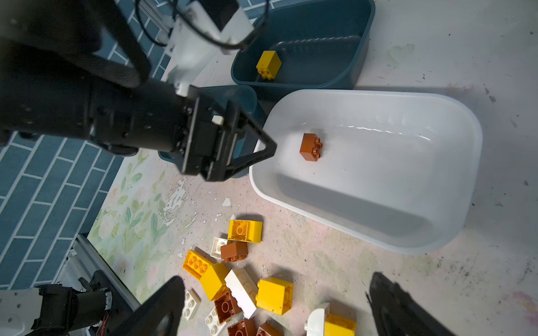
Best lateral move for the gripper to clear the brown block at pixel <234, 252>: right.
Relative to the yellow brick at pixel <275, 289>, the brown block at pixel <234, 252> is, in the camera's directions, 6.4 cm left, 2.8 cm up and 4.6 cm forward.
